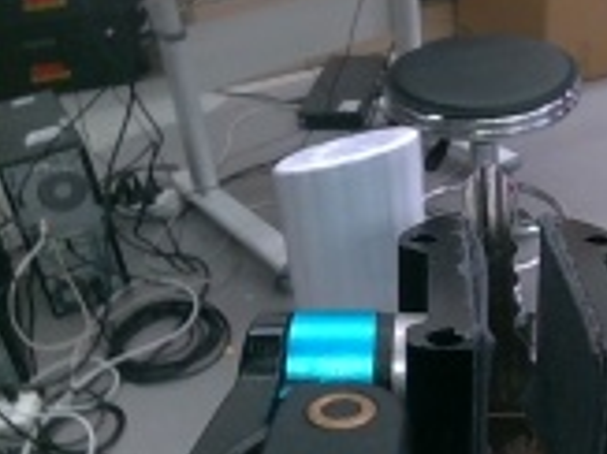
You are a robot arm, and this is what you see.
**Question:** Estimate the camera's range to the black round stool located at <485, 87>.
A: 1.25 m B: 1.87 m
**Answer:** A

**Question:** How far is pixel <236, 117> from the black round stool located at <485, 87>?
A: 1.26 m B: 0.35 m C: 0.67 m D: 0.19 m
**Answer:** A

**Question:** Give me the direct distance from pixel <593, 83> to pixel <83, 72>.
A: 1.59 m B: 0.94 m C: 4.60 m D: 2.71 m
**Answer:** A

**Question:** Is the distance from the camera to pixel <150, 385> greater than the distance to pixel <83, 72>?
A: No B: Yes
**Answer:** A

